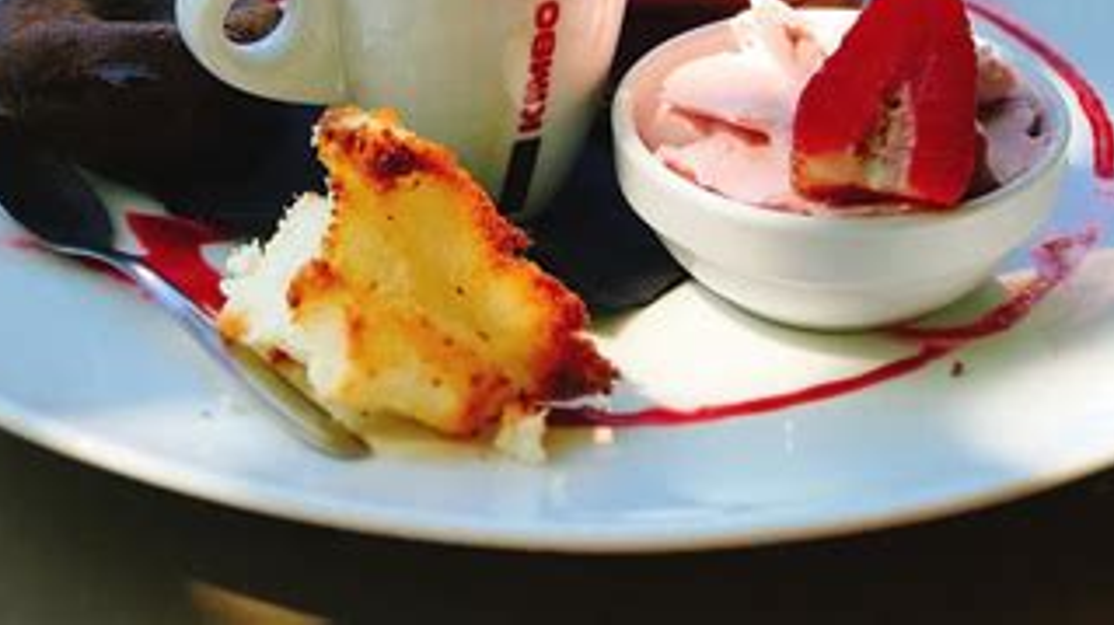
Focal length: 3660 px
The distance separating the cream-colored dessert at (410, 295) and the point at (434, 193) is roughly 1.9 centimeters.
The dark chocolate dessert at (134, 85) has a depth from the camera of 67.2 centimeters.
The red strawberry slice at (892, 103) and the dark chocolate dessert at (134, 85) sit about 14.4 centimeters from each other.
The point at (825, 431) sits 61.1 centimeters from the camera.
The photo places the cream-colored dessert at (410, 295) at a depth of 61.1 centimeters.
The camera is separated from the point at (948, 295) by 63.8 centimeters.
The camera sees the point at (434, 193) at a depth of 62.0 centimeters.
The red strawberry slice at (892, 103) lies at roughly 61.9 centimeters from the camera.
